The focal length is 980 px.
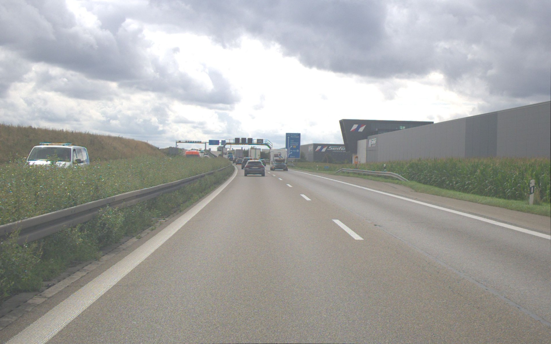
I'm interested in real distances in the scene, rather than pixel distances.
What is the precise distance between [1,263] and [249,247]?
7542 mm

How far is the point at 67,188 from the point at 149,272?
1.97 meters

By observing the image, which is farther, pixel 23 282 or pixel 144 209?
pixel 144 209

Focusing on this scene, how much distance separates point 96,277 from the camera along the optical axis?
12755 mm

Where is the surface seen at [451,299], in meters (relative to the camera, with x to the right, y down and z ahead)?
(1.97, 1.45, 10.92)

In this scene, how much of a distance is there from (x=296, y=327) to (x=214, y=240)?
965 centimetres

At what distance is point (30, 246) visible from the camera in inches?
450

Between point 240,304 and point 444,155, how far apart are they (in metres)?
60.8

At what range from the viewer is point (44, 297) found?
35.9ft

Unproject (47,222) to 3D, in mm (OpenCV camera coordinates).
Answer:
(-2830, 668, 12310)

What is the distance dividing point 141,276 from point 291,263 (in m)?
2.55

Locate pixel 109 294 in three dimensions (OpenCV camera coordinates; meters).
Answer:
(-1.87, 1.42, 11.18)

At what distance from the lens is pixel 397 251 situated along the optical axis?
54.7 feet

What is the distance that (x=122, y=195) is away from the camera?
18.9m

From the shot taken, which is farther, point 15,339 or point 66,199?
point 66,199

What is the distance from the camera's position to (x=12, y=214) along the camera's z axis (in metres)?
10.9

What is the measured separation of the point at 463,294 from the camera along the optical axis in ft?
37.3

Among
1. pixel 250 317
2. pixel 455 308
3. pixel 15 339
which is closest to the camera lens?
pixel 15 339

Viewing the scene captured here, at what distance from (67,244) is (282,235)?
6.40 metres

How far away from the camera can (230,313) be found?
9.81m

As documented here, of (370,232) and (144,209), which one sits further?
(144,209)

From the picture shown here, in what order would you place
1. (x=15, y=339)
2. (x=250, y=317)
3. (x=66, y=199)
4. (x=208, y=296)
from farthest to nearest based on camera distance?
(x=66, y=199)
(x=208, y=296)
(x=250, y=317)
(x=15, y=339)

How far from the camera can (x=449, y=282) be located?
1242 centimetres
